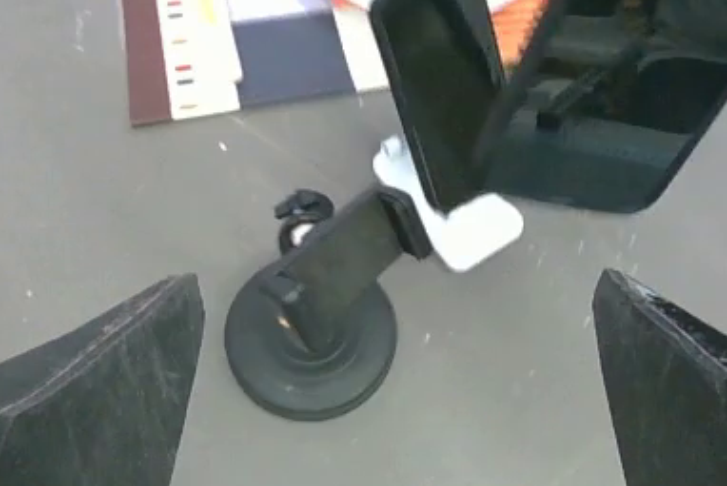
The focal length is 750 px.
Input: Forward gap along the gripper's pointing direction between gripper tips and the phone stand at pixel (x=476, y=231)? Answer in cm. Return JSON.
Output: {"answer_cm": 24.5}
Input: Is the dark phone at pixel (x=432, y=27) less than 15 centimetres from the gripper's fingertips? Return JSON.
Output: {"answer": false}
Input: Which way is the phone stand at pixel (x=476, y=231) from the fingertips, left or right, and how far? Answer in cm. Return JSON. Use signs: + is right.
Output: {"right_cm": 5.9}
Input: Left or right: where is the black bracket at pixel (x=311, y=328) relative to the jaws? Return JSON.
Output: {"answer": "left"}
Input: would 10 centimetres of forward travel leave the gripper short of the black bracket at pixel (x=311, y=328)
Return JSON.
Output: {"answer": false}
